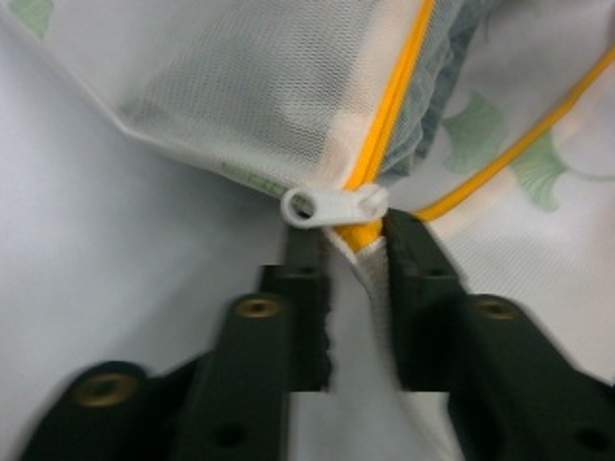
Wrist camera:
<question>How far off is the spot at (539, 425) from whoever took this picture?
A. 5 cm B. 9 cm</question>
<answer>A.</answer>
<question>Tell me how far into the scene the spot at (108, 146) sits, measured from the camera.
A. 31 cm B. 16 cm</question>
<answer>B.</answer>
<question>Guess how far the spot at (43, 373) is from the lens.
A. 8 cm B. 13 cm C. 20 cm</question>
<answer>B.</answer>
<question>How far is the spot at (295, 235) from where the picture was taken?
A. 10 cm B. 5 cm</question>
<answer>A.</answer>
